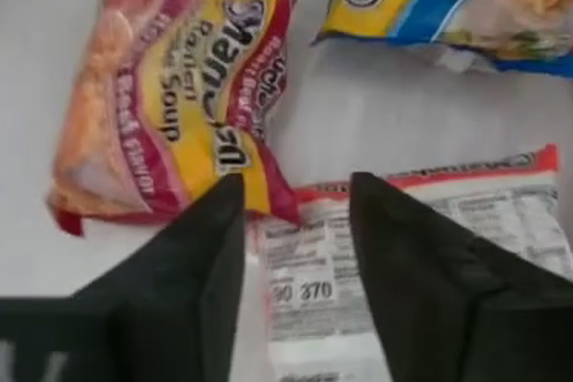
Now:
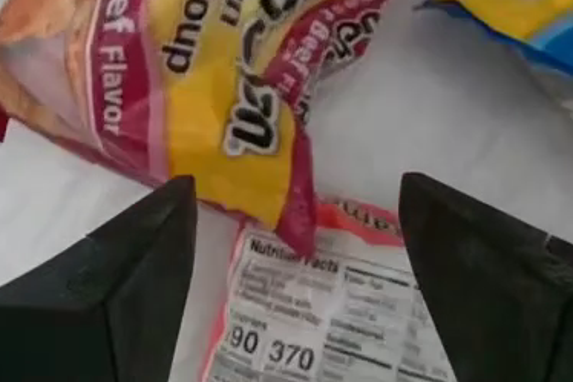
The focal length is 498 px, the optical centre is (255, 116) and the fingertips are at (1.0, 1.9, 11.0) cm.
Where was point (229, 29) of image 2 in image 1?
[193, 103]
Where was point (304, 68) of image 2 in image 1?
[247, 107]
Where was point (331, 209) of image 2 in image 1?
[307, 190]
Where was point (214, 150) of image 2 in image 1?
[212, 176]
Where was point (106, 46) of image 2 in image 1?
[127, 142]
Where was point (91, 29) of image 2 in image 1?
[115, 136]
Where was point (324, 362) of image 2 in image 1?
[338, 287]
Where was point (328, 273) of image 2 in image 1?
[319, 229]
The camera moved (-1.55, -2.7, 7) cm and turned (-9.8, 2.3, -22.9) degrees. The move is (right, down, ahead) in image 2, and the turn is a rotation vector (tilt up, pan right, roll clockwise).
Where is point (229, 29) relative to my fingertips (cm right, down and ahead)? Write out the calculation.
Match in image 1: (193, 103)
Lens distortion: small
Corrected for the turn = (193, 103) rotated by (9.8, -2.3, 22.9) degrees = (199, -10)
Disparity in y = -10 − 29 = -39 px
Pixels from centre = -10 − 116 = -126 px
Depth = (focal length × move down − pixels from centre × move ahead) ÷ disparity = (498 × (-2.7) − (-126) × 7) ÷ (-39) = (-1344.6 − (-882)) ÷ (-39) = -462.6 ÷ (-39) = 11.9 cm
Right of the camera = (x − centre x) × depth ÷ focal length = (229 − 255) × 11.9 ÷ 498 = -0.6 cm
Down from the camera = (y − centre y) × depth ÷ focal length = (29 − 116) × 11.9 ÷ 498 = -2.1 cm
Offset = (right, down, depth) − fingertips = (-0.6, -2.1, 11.9) − (1.0, 1.9, 11.0) = (-1.6, -4.0, 0.9) cm
Between the fingers? no
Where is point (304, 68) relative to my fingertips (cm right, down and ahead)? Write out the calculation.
Match in image 1: (247, 107)
Lens distortion: small
Corrected for the turn = (247, 107) rotated by (9.8, -2.3, 22.9) degrees = (248, 16)
Disparity in x = 248 − 304 = -56 px
Pixels from centre = 248 − 255 = -7 px
Depth = (focal length × move right − pixels from centre × move ahead) ÷ disparity = (498 × (-1.55) − (-7) × 7) ÷ (-56) = (-771.9 − (-49)) ÷ (-56) = -722.9 ÷ (-56) = 12.9 cm
Right of the camera = (x − centre x) × depth ÷ focal length = (304 − 255) × 12.9 ÷ 498 = 1.3 cm
Down from the camera = (y − centre y) × depth ÷ focal length = (68 − 116) × 12.9 ÷ 498 = -1.2 cm
Offset = (right, down, depth) − fingertips = (1.3, -1.2, 12.9) − (1.0, 1.9, 11.0) = (0.3, -3.1, 1.9) cm
Between the fingers? no
